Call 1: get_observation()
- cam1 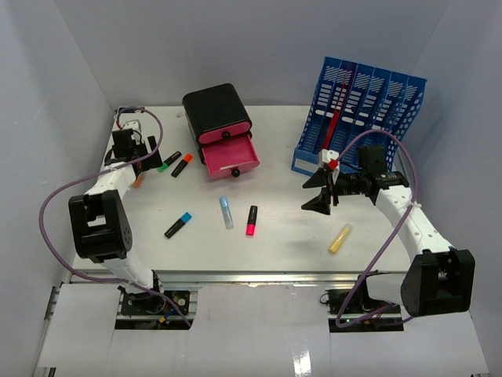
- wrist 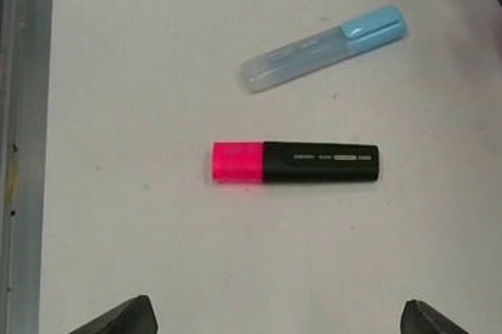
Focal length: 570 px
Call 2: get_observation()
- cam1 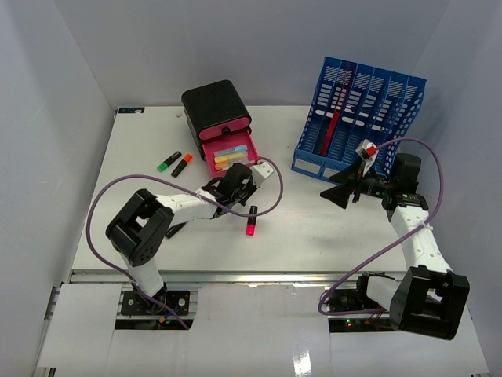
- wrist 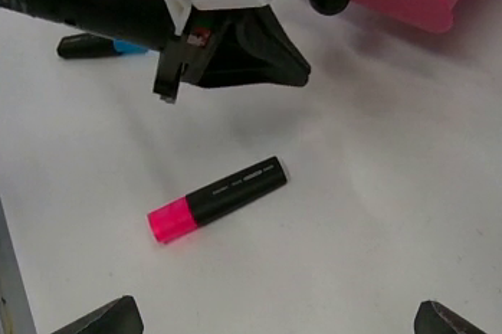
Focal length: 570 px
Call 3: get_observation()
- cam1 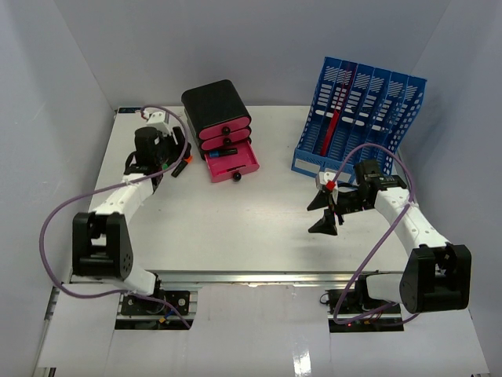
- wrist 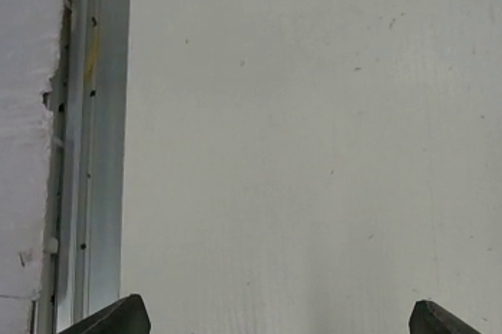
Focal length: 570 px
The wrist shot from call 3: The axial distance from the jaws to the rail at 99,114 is 7.5 inches.
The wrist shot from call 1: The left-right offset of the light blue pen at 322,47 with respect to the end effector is 0.8 inches right.
